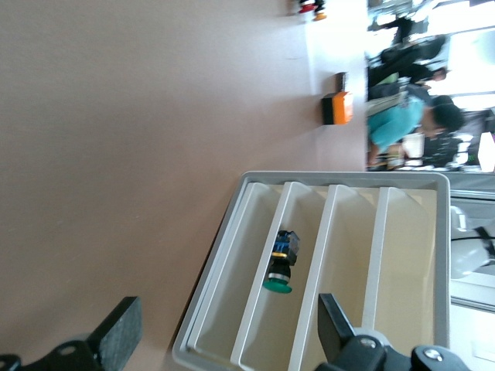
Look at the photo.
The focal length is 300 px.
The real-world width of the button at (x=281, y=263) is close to 1.3 in.
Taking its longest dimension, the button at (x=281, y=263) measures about 3.1 in.
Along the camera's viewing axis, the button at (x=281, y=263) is 15.3 in out.
